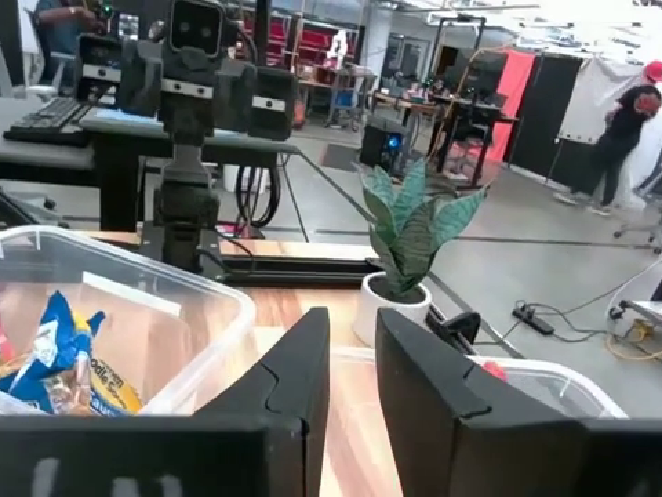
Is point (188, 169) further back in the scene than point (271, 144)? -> no
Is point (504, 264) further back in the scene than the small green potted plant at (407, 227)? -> yes
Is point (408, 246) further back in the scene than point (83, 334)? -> yes
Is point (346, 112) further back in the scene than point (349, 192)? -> yes
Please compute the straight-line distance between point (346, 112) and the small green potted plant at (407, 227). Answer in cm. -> roughly 479.8 cm
